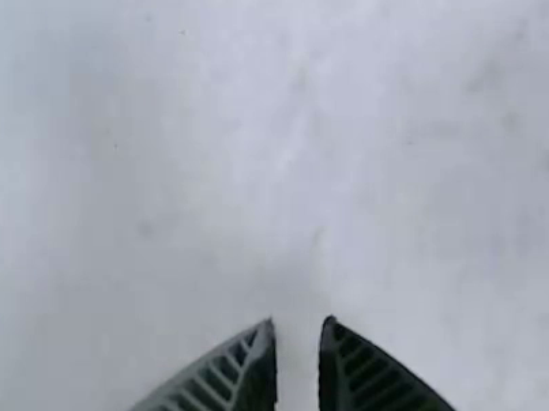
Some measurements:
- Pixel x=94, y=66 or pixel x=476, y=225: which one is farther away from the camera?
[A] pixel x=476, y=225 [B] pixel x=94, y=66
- B
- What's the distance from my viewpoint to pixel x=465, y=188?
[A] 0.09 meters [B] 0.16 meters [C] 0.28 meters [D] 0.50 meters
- B
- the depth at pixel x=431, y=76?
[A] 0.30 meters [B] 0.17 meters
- B
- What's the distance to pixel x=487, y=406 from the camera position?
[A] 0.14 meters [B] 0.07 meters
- A
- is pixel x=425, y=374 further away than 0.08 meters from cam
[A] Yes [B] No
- A
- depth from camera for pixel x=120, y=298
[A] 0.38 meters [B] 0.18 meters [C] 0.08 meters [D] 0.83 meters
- B
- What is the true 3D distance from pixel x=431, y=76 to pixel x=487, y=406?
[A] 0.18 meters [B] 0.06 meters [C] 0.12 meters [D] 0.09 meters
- D
